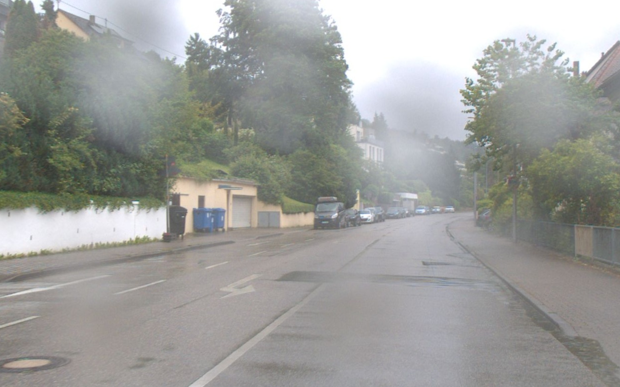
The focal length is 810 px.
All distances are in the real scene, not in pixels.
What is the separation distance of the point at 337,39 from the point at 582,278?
64455 millimetres

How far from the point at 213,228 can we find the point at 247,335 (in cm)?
3813

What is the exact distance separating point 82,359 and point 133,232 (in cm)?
2424

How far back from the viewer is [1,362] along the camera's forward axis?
24.8 ft

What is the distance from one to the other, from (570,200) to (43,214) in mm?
16567

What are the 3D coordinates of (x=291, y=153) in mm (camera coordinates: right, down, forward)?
(-1751, -3665, 77536)

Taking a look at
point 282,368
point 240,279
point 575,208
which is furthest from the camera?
point 575,208

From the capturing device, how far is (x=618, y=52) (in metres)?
49.7

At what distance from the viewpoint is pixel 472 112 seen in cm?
2945

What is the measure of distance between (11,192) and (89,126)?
534 centimetres

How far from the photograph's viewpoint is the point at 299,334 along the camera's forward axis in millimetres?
9455

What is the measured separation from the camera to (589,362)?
27.9 feet

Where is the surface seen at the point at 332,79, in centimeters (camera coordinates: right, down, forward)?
(218, -1053, 7878)

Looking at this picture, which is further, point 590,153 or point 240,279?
point 590,153

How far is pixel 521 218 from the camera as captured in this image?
3631cm

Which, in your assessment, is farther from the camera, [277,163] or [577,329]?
[277,163]

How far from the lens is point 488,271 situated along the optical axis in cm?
2059

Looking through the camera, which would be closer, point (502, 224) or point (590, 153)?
point (590, 153)

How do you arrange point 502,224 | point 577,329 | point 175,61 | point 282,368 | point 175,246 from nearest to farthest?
point 282,368 < point 577,329 < point 175,246 < point 502,224 < point 175,61

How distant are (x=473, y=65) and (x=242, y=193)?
27043 millimetres

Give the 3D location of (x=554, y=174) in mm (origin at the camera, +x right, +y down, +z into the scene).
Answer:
(7514, -559, 25171)

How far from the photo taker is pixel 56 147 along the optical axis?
962 inches

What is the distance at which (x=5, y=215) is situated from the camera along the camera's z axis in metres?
21.9
